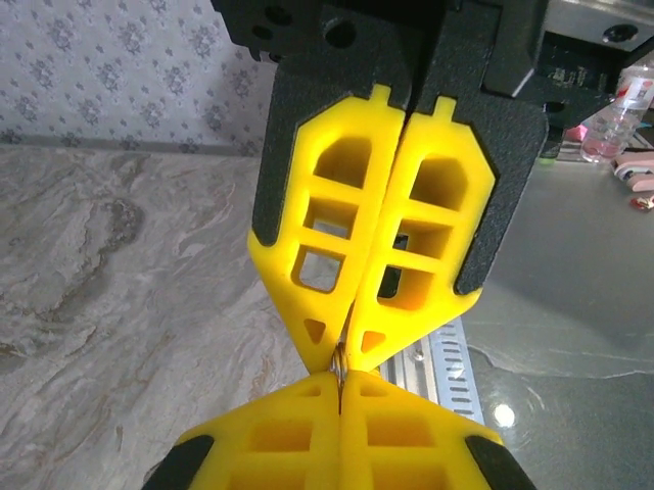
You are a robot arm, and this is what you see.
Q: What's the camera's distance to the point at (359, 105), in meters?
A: Approximately 0.077 m
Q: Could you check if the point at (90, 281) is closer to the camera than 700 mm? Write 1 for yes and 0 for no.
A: 1
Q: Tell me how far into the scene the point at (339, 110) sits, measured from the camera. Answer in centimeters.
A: Approximately 7.7 cm
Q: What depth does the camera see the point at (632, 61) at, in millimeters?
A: Approximately 92 mm
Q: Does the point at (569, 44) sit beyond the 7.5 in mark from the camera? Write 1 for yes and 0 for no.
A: 0
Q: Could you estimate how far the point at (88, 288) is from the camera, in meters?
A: Approximately 0.465 m
